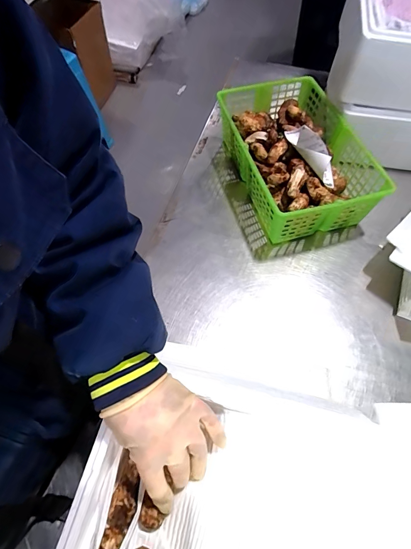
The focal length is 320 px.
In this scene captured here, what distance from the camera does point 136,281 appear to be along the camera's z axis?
1.031 ft

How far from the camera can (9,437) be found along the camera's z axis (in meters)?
0.274

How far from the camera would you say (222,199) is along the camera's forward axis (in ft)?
2.211

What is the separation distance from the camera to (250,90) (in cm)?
73.1

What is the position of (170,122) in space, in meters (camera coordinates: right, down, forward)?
(-0.240, -1.045, 2.216)

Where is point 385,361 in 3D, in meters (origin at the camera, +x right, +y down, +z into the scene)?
(0.275, 0.134, 0.494)

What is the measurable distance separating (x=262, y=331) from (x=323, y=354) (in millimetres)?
98

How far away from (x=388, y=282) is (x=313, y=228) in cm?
15.5

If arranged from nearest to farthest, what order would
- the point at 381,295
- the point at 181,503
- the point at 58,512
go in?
the point at 181,503 → the point at 58,512 → the point at 381,295

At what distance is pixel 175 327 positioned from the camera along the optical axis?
1.714 feet

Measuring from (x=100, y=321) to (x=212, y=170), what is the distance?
531mm

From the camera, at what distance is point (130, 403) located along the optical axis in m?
0.298

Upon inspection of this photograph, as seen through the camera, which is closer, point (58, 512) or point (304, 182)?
point (58, 512)

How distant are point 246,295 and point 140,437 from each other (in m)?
0.317

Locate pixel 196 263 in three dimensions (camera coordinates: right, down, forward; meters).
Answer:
(-0.016, -0.020, 0.586)

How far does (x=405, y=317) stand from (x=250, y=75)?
0.899 m

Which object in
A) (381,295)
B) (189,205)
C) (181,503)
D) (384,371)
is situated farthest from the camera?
(189,205)

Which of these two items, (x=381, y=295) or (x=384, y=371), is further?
(x=381, y=295)

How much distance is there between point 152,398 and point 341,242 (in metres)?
0.469

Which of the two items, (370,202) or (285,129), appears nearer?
(370,202)

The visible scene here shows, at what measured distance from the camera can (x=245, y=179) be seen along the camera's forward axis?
677mm

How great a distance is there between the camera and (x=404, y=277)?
508 mm

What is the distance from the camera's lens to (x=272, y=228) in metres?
0.580
